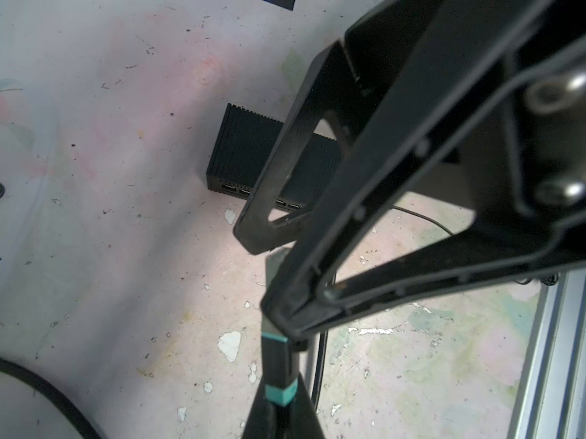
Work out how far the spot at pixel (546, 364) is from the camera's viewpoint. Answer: roughly 9.5 inches
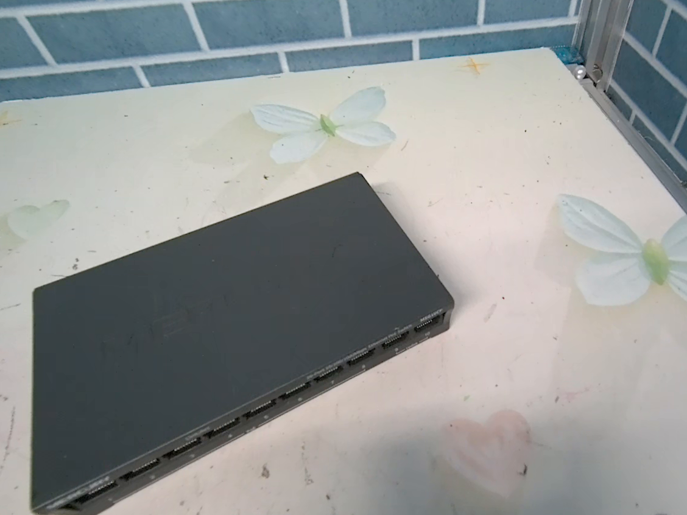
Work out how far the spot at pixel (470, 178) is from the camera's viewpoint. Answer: roughly 10.6 inches
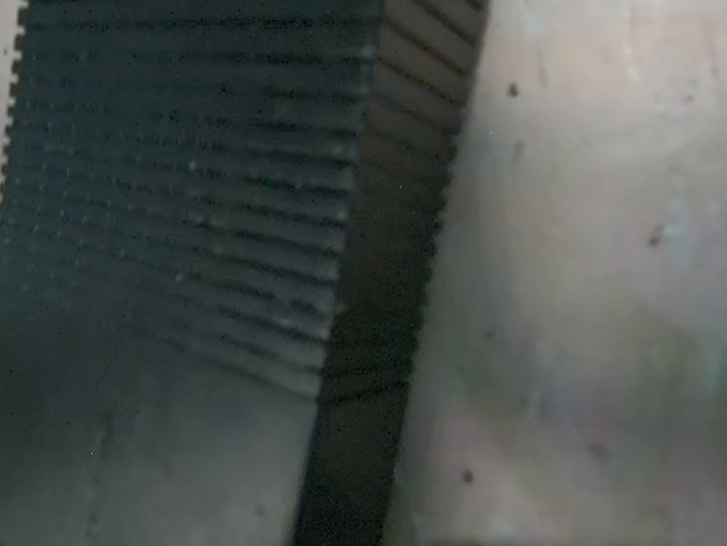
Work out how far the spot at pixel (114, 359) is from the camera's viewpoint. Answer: roughly 3.5 inches
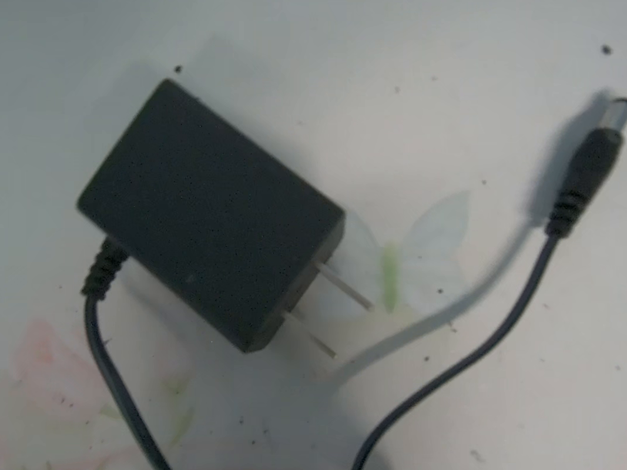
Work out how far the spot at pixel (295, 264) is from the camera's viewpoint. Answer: roughly 3.3 inches
